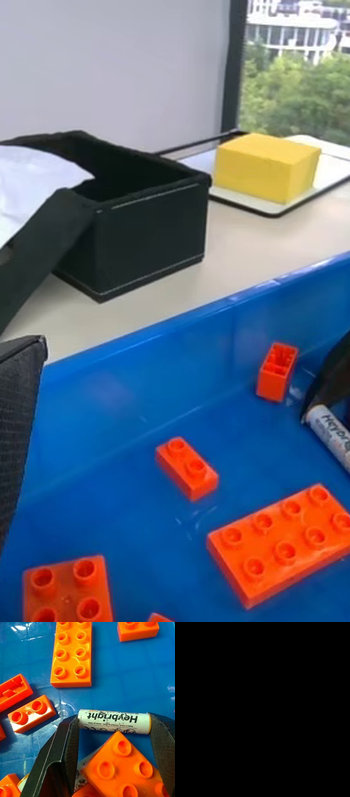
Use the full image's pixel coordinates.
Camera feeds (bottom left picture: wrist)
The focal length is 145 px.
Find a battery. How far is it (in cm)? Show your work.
Location: (114, 722)
Endpoints: (79, 719), (150, 723)
Size in the image = √((150 − 79)² + (723 − 719)²) = 71 px
True size ≈ 4.8 cm
Depth = focal length × true size / size in the image = 145 × 4.8 / 71 = 9.8 cm
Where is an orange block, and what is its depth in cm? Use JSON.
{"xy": [121, 762], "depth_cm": 8.4}
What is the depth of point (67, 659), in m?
0.115
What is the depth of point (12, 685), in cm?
11.0
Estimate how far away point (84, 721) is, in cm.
9.9
